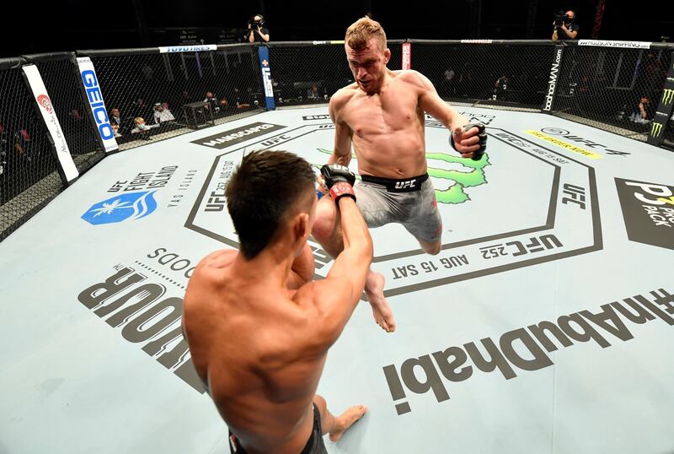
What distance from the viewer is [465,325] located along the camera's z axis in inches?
92.4

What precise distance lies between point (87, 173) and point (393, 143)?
495 cm

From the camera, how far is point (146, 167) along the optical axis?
5.31 meters

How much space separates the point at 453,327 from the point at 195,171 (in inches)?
162

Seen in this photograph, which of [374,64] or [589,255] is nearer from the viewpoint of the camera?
[374,64]

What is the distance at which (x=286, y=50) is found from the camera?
34.0 feet

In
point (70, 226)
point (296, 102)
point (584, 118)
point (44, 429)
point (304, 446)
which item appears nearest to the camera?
point (304, 446)

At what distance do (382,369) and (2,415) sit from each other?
2.04 metres

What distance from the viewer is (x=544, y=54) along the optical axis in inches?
365

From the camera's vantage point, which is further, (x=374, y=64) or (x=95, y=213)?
(x=95, y=213)

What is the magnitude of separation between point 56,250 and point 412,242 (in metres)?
3.30

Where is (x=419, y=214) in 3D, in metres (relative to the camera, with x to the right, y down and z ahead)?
(0.54, -0.08, 2.34)

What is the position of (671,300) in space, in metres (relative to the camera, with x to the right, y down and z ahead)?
(2.29, 0.51, 2.48)

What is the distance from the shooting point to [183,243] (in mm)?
3326

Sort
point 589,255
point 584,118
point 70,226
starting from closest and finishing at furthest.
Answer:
point 589,255 → point 70,226 → point 584,118

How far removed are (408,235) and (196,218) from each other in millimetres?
2168

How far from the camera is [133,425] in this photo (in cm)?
183

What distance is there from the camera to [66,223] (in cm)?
385

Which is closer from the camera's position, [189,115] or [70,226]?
[70,226]

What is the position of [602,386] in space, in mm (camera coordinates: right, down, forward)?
(1425, 851, 1938)

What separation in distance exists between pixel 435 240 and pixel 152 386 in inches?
78.2

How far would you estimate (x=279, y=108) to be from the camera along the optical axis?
28.9ft

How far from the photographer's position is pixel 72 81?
5.31 meters
